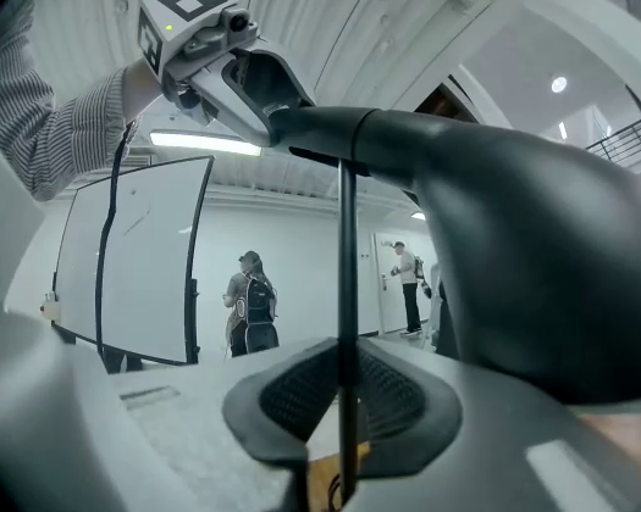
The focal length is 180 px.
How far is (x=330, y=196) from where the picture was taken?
291.9 cm

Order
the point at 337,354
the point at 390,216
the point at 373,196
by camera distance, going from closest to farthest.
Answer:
the point at 337,354 < the point at 373,196 < the point at 390,216

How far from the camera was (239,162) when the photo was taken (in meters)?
2.466

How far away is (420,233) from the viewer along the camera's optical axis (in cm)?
405.2

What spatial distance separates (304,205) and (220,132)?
158.6 centimetres

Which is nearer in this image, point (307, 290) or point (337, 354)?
point (337, 354)

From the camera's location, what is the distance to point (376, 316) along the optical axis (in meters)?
3.357

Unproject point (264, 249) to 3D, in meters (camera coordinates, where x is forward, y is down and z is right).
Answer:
(2.994, -0.106, -0.919)

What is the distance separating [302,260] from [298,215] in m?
0.815

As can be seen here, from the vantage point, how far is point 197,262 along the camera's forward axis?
2673 mm

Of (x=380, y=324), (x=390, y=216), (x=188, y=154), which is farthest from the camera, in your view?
(x=390, y=216)

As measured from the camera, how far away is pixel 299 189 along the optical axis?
3.139m

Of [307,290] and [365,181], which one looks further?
[307,290]

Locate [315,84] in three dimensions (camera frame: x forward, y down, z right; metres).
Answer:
(1.369, -1.628, -0.103)

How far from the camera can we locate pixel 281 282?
9.749 feet

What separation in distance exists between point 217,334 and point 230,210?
196.7cm

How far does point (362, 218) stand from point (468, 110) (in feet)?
8.779

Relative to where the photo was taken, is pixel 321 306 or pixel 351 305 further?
pixel 321 306

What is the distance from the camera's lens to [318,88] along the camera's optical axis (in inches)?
55.39

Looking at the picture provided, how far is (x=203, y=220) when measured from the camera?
9.201 feet

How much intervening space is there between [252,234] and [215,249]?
2.050 ft

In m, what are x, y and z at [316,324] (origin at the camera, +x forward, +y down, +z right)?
(2.999, 1.151, -0.077)

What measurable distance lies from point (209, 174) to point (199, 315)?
8.273 ft
